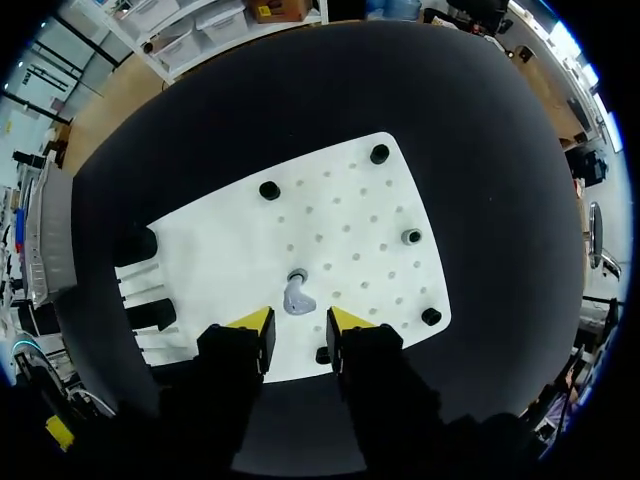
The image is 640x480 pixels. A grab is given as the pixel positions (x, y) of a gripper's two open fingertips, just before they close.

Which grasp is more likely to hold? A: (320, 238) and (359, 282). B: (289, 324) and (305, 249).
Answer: B

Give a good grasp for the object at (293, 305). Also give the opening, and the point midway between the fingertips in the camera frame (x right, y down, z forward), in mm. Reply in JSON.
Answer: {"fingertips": [[275, 302], [325, 274]], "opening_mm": 38, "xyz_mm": [-5, 36, 132]}

